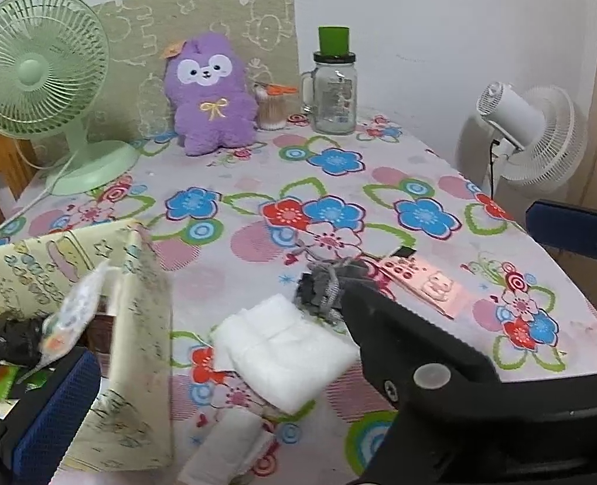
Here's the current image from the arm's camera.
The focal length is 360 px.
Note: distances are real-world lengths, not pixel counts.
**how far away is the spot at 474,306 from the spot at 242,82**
My estimate is 48.3 cm.

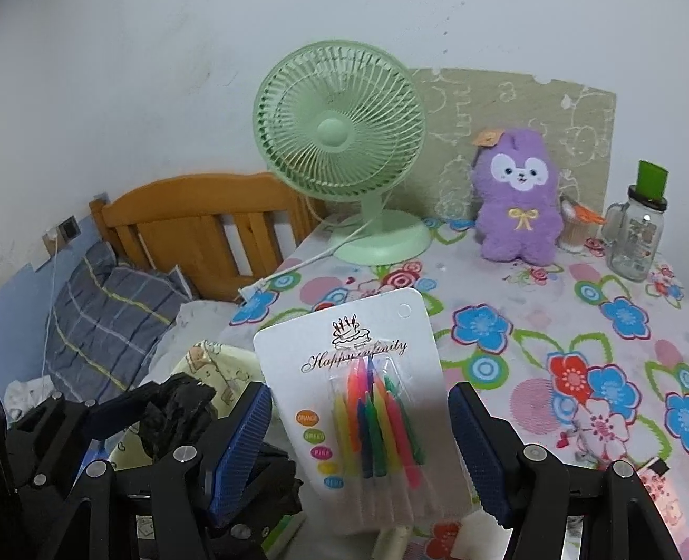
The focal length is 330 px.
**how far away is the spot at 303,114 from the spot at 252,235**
My estimate is 44.8 cm.

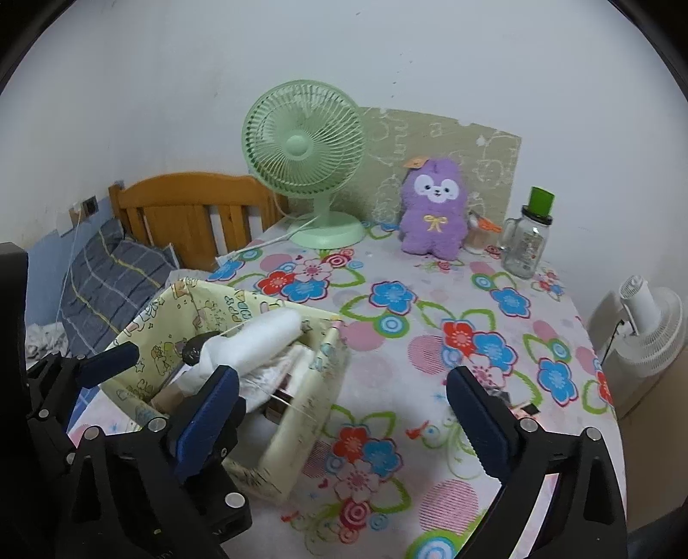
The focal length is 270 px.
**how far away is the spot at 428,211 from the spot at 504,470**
My estimate is 48.2 cm.

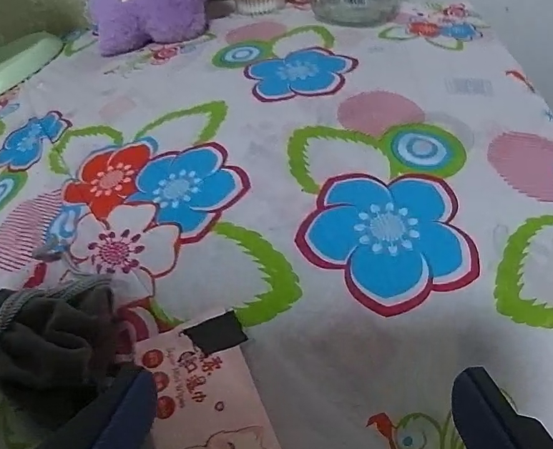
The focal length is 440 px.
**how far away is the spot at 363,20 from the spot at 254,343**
My estimate is 32.1 cm.

